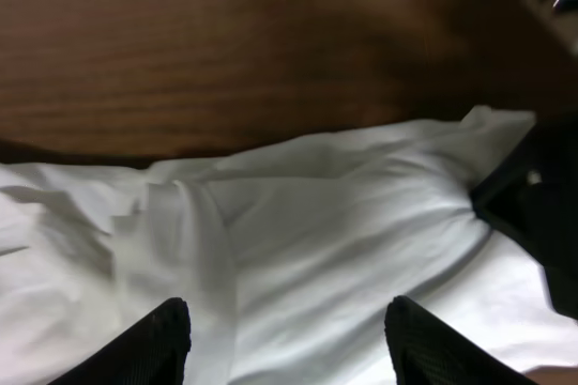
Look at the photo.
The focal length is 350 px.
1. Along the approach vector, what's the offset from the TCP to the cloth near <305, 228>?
86 mm
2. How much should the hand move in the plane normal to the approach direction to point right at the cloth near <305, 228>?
right 9 mm and down 25 mm
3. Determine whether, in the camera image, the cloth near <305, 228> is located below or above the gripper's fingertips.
above
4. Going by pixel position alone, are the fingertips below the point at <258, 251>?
yes
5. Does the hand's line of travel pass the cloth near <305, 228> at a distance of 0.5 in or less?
no
